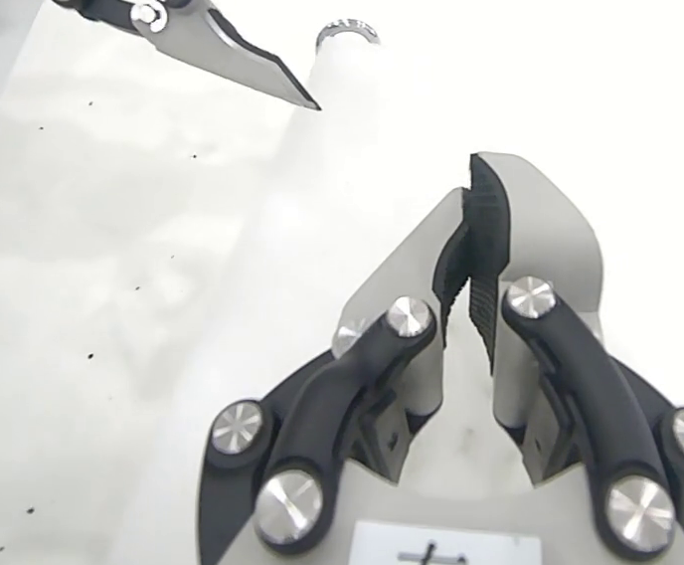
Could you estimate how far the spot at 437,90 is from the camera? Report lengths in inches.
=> It's 11.3 in away.
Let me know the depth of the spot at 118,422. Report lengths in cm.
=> Roughly 22.0 cm.
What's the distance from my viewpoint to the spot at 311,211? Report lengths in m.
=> I'd say 0.256 m.
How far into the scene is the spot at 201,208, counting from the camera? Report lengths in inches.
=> Estimated at 10.7 in.
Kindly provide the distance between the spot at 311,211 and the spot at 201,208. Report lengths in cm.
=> 6.2 cm
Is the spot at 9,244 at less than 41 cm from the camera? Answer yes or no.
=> yes
